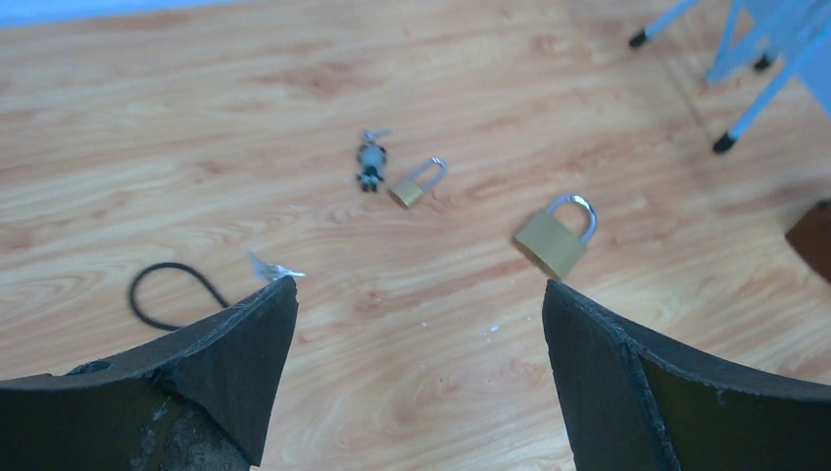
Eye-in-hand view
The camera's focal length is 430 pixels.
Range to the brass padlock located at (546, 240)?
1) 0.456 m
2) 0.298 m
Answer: 1
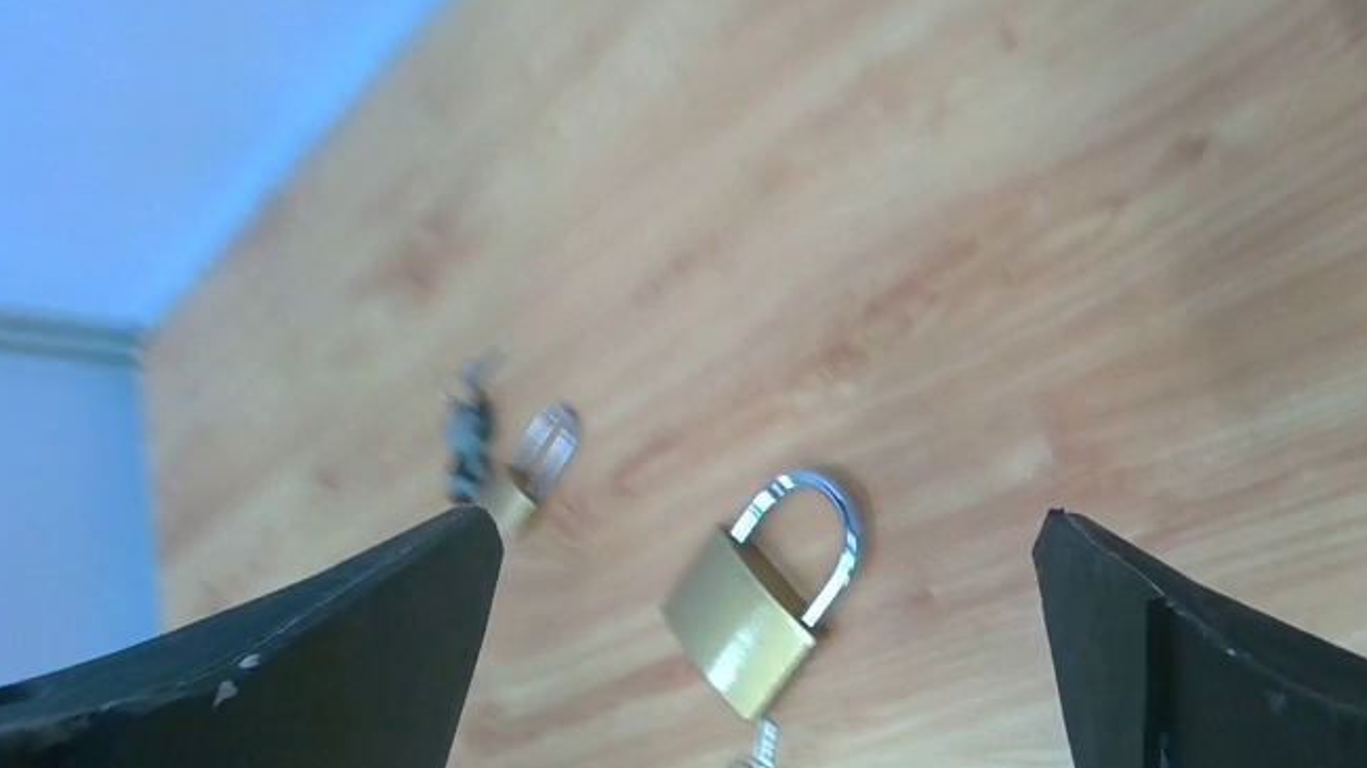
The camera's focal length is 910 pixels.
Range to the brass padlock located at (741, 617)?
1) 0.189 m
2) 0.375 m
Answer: 2
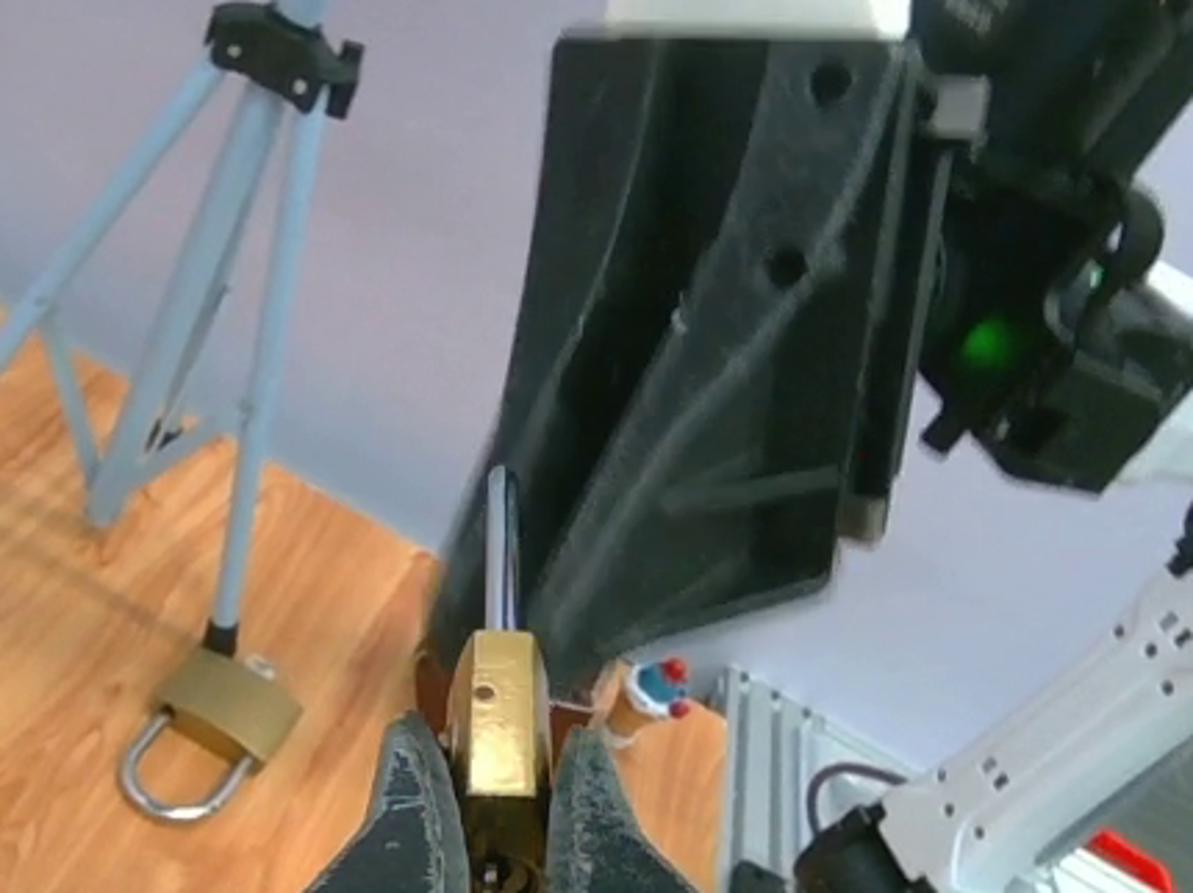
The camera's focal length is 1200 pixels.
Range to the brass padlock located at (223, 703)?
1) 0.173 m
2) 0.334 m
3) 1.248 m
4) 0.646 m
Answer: 4
